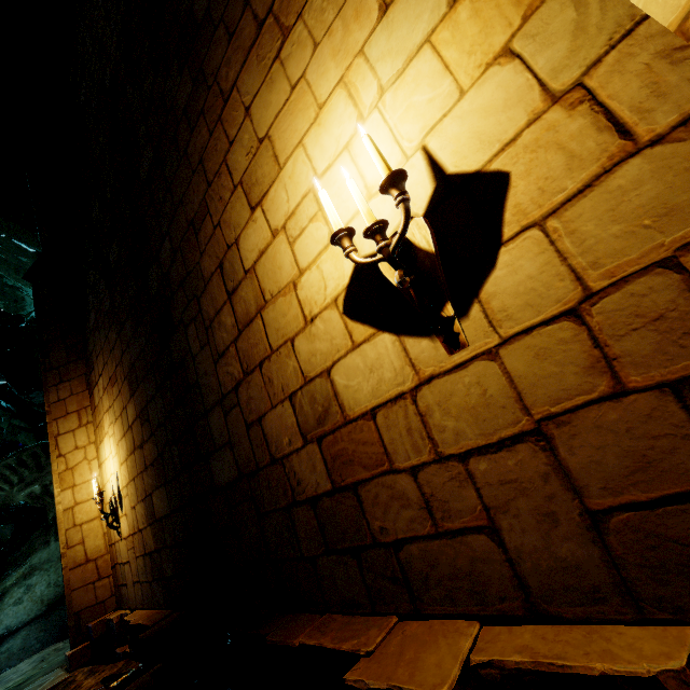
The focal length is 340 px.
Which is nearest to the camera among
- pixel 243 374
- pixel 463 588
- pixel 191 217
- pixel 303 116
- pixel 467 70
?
pixel 467 70

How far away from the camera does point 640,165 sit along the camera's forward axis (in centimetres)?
106

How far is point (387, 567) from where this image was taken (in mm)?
1793

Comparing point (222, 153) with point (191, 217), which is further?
point (191, 217)

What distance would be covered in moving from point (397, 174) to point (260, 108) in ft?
5.42

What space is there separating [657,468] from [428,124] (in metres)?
1.56

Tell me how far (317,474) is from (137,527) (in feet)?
13.7

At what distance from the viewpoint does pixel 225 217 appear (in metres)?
2.82

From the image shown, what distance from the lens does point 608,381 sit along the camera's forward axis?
1.14 m

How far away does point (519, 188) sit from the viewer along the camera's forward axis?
129cm

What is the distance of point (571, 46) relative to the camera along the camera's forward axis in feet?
3.84

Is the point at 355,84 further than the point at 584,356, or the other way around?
the point at 355,84

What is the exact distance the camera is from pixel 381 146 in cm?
173

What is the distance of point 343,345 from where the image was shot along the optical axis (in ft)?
6.40

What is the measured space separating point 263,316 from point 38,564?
1119cm

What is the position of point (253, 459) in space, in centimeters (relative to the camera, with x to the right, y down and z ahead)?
(-70, 89, 266)

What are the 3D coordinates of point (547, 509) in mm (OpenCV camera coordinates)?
(740, 602, 1264)

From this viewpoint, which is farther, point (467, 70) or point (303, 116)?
point (303, 116)

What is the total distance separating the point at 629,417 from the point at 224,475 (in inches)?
112

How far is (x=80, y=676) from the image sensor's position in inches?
194

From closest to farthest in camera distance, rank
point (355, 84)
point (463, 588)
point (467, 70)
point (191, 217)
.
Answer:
point (467, 70) → point (463, 588) → point (355, 84) → point (191, 217)

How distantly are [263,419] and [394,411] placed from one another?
1.19 m

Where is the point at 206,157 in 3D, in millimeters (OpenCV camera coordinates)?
(-1216, -1641, 3027)
